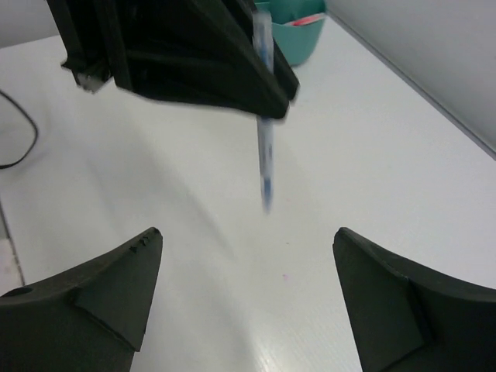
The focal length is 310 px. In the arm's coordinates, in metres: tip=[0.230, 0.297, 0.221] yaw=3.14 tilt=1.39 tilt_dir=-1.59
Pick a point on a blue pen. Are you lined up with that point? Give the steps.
Blue pen: pixel (262, 21)
Where the gripper would land, going straight down: (228, 315)
Error right in the image ≈ 0.001 m
Error up in the image ≈ 0.078 m
Image right, in the arm's axes = (cos(yaw), sin(yaw)) = (cos(3.14), sin(3.14)) = (-1.000, 0.002)
Image up, in the arm's axes = (-sin(yaw), cos(yaw)) = (-0.002, -1.000)
Move = error right × image right + error up × image up = 0.001 × (-1.000, 0.002) + 0.078 × (-0.002, -1.000) = (-0.001, -0.078) m
Goal = tip + move = (0.230, 0.297) + (-0.001, -0.078) = (0.229, 0.219) m
Distance to move = √((-0.001)² + (-0.078)²) = 0.078 m
Lined up (within 0.02 m)? 0.078 ≥ 0.02, so no
